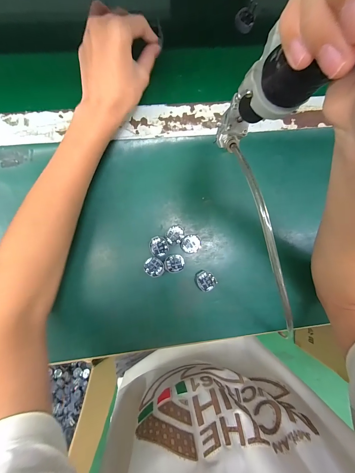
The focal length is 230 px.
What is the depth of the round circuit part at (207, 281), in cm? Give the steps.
Endpoints: (194, 281), (217, 281)
Actual size ≈ 3.1 cm
Size in pixels = 217 − 194 = 23 px
Distance = focal length × actual size / size in pixels = 230 × 3.1 / 23 = 31.0 cm
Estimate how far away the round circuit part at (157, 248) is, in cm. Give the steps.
Endpoints: (158, 236), (158, 258)
Actual size ≈ 3.0 cm
Size in pixels = 258 − 236 = 22 px
Distance = focal length × actual size / size in pixels = 230 × 3.0 / 22 = 31.4 cm
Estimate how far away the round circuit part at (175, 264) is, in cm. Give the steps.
Endpoints: (163, 263), (184, 263)
Actual size ≈ 2.9 cm
Size in pixels = 184 − 163 = 21 px
Distance = focal length × actual size / size in pixels = 230 × 2.9 / 21 = 31.8 cm
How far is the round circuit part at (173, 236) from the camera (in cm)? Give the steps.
Endpoints: (174, 225), (174, 245)
Actual size ≈ 2.7 cm
Size in pixels = 245 − 225 = 20 px
Distance = focal length × actual size / size in pixels = 230 × 2.7 / 20 = 31.1 cm
